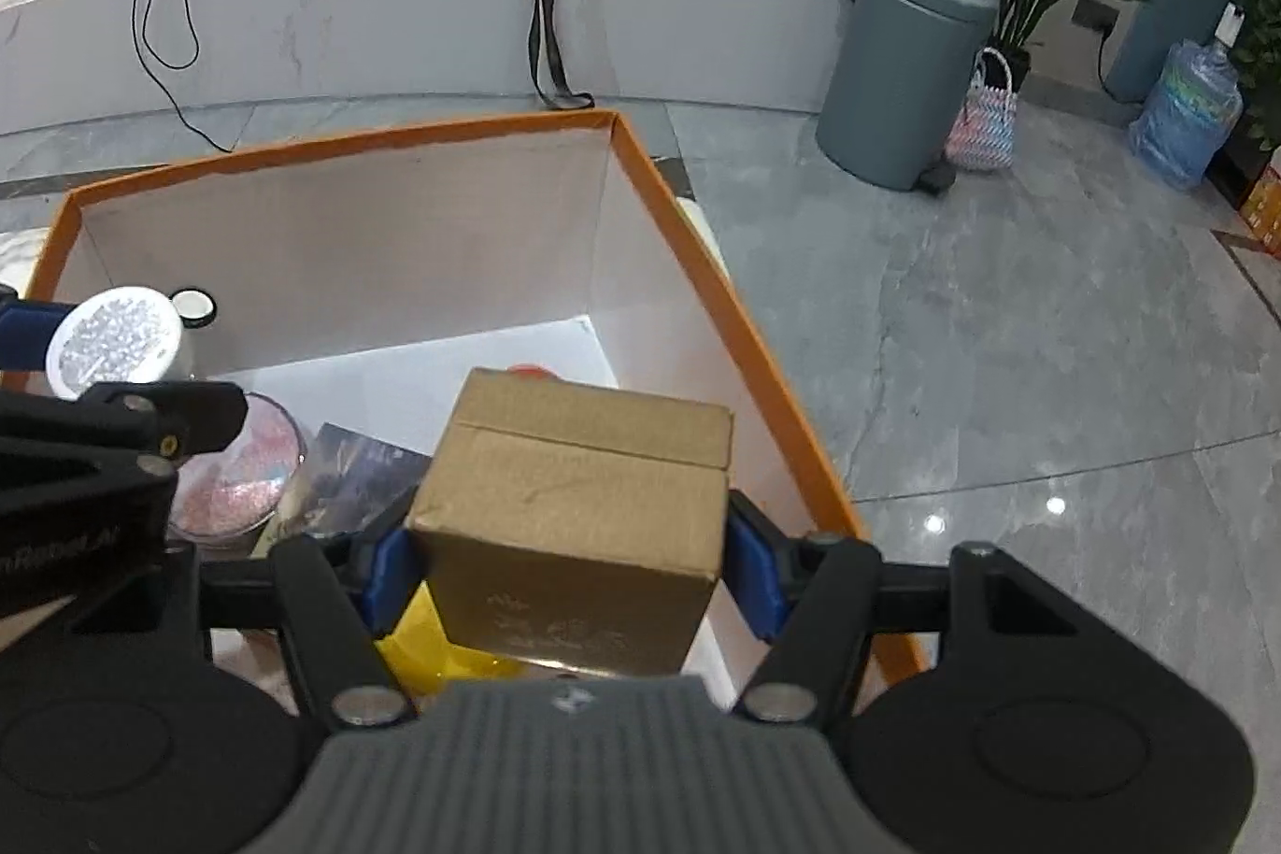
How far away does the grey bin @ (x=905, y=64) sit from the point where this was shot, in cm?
100.8 centimetres

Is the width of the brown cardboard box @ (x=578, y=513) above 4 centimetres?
Yep

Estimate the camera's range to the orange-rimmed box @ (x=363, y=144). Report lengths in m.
0.233 metres

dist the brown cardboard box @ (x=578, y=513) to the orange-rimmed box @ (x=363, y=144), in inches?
6.8 inches

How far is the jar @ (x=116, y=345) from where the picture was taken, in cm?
15.1 centimetres

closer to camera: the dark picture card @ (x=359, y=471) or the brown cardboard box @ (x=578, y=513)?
The brown cardboard box

